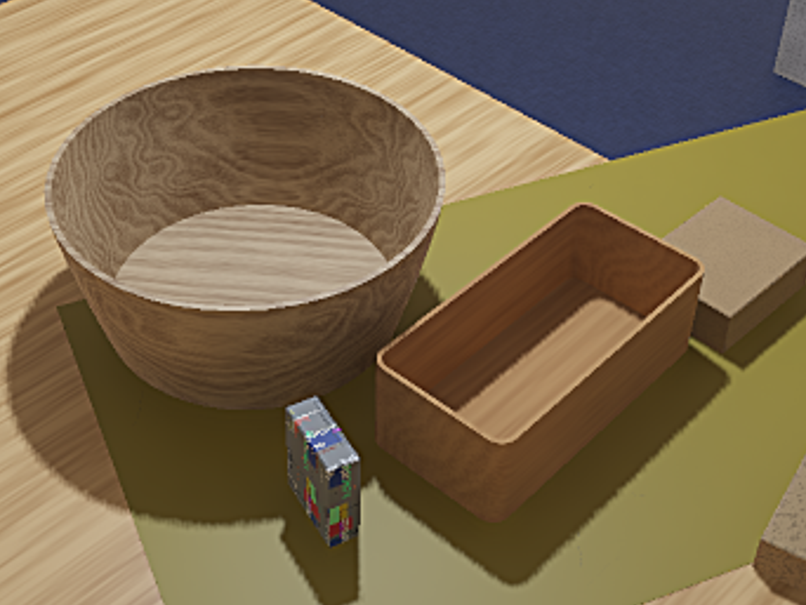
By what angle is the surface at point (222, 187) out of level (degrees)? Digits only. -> 75
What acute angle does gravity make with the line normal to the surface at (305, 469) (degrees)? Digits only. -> 90
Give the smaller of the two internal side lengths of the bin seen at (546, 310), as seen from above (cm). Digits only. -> 8
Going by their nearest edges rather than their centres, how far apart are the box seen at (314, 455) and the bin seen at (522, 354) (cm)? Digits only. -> 4
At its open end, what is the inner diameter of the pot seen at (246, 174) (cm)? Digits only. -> 21
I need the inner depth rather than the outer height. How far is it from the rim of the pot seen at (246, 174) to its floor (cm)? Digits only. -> 9
